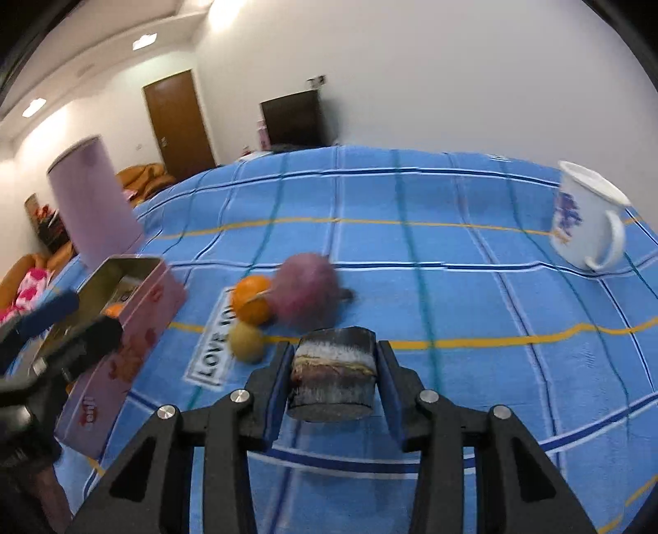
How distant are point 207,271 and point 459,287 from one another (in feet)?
0.798

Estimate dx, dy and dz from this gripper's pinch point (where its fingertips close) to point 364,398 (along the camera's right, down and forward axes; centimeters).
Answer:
(1.1, 0.8, -3.9)

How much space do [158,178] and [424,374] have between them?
3.896m

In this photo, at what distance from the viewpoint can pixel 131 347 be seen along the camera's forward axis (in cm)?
15.4

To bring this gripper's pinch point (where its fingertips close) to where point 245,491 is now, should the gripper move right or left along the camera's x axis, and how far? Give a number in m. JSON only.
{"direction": "left", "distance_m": 0.022}

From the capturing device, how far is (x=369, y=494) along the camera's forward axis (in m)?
0.090

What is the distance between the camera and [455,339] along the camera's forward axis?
15.0 centimetres

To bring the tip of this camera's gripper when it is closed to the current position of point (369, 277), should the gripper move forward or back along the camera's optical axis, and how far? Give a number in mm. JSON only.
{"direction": "forward", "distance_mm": 76}

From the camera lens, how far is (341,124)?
1.486m

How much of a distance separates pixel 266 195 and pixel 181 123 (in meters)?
4.260

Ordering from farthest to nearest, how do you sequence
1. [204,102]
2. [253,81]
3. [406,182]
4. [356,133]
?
[204,102], [253,81], [356,133], [406,182]

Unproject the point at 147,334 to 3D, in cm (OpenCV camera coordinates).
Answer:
(-15.9, 4.5, 17.1)

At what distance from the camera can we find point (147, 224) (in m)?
0.385

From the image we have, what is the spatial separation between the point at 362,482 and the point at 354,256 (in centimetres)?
18.0

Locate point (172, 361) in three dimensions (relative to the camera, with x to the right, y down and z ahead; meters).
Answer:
(-0.129, 0.063, 0.167)

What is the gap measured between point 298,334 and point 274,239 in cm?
13.5

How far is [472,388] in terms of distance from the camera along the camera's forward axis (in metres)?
0.122

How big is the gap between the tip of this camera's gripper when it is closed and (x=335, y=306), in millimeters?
37

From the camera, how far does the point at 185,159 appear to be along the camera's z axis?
3286 millimetres

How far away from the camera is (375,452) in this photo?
10.8 cm

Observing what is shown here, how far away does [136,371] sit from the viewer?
0.516ft

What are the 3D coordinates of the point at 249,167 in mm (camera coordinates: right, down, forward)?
(-126, -175, 341)

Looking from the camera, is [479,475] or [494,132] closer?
[479,475]

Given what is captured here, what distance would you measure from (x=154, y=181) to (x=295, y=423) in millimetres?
3842

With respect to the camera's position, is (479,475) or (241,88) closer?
(479,475)

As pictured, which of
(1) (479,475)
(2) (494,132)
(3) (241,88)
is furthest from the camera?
(3) (241,88)

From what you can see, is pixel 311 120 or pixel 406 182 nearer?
pixel 406 182
